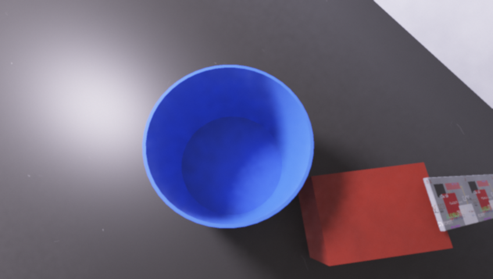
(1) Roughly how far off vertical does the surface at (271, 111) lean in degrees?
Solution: 8°
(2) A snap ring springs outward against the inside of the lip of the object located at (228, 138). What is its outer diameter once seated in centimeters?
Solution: 13.5 centimeters
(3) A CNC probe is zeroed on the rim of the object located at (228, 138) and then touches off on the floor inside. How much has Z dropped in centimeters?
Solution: 8.9 centimeters
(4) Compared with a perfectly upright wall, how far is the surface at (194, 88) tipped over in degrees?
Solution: 1°
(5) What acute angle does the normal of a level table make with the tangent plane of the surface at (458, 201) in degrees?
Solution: 62°
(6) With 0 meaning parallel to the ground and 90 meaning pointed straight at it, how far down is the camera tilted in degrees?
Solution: 72°
